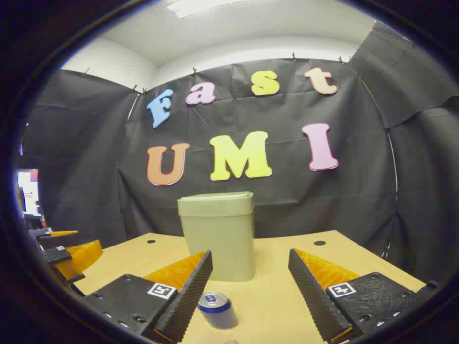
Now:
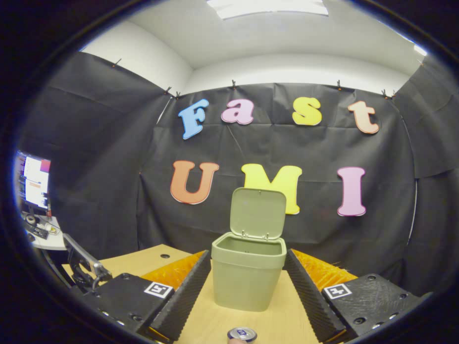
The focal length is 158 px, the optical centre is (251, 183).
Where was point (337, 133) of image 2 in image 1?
[296, 97]
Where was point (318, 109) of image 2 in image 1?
[275, 79]
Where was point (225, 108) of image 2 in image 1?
[188, 92]
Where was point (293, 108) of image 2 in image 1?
[251, 82]
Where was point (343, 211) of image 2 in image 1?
[315, 165]
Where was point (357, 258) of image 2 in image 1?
[344, 216]
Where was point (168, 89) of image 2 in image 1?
[134, 87]
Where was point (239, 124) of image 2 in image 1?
[203, 104]
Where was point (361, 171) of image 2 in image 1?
[325, 126]
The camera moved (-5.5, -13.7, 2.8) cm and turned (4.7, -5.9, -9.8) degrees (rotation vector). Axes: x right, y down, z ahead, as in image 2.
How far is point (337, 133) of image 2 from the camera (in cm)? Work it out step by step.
Same point in image 1: (296, 97)
Lens distortion: too large to triangulate
Depth by eye ≈ 80.4 cm
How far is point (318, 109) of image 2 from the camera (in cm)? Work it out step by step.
Same point in image 1: (275, 79)
Lens distortion: too large to triangulate
Depth by eye ≈ 85.4 cm
